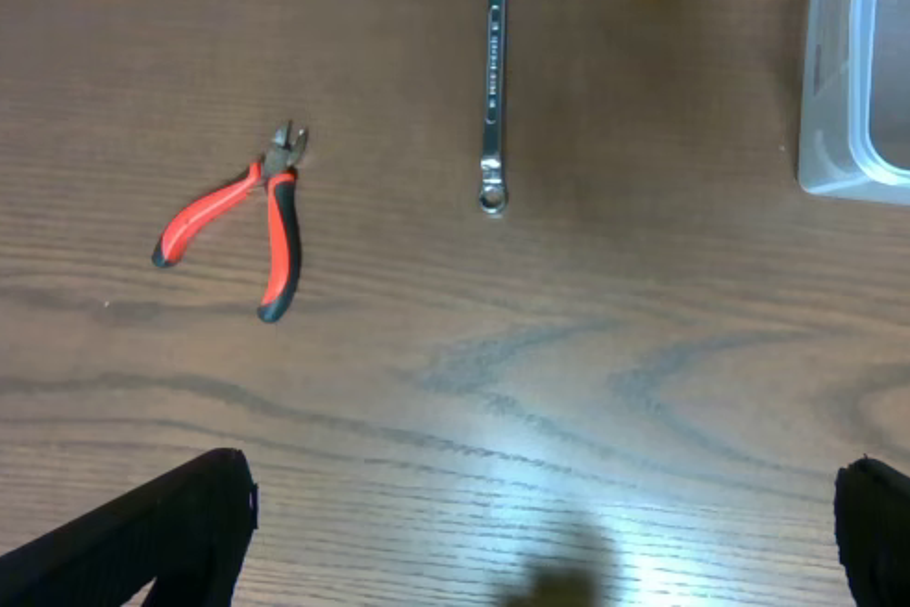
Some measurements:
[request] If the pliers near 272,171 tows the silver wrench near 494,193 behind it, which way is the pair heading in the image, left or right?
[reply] left
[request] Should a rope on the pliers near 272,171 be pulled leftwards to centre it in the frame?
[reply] no
